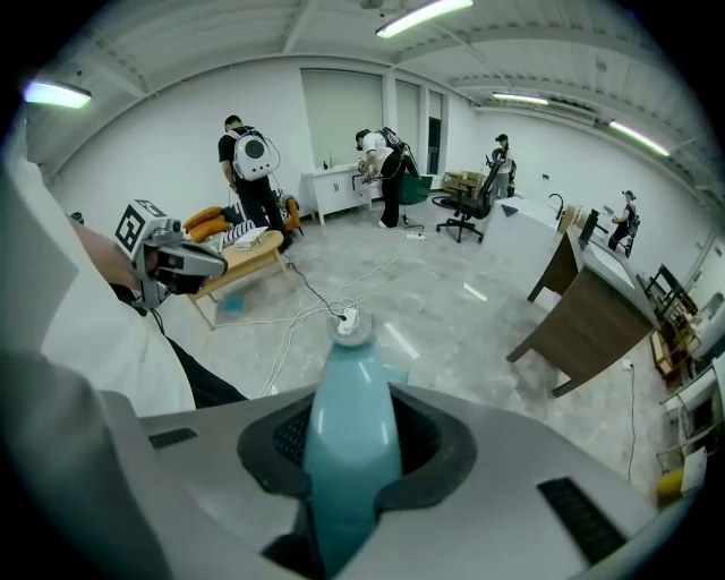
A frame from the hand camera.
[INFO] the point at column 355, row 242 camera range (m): 2.01
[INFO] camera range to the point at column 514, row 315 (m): 1.08
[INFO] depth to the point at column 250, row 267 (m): 1.15
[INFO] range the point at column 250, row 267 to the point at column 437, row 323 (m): 1.42
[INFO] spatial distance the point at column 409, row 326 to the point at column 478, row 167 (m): 5.24
